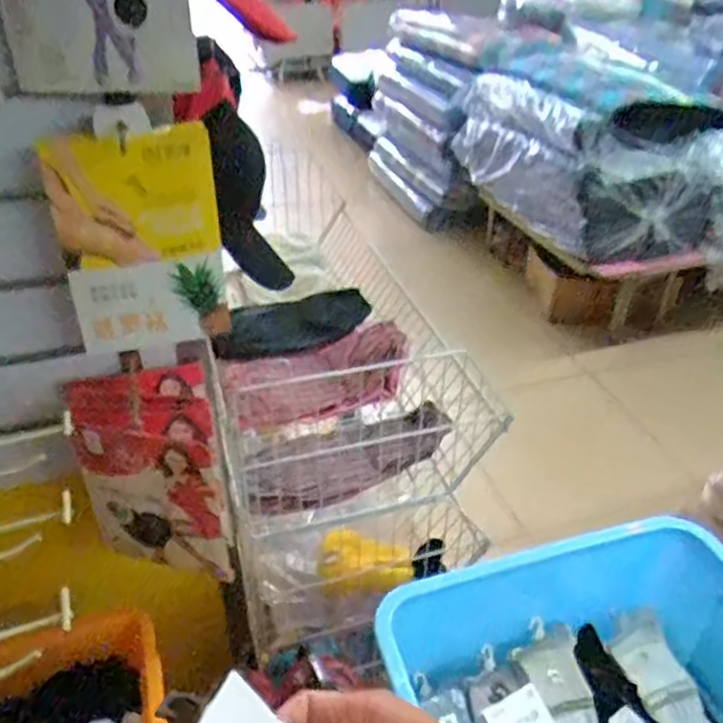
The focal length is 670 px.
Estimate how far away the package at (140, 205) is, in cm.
68.8
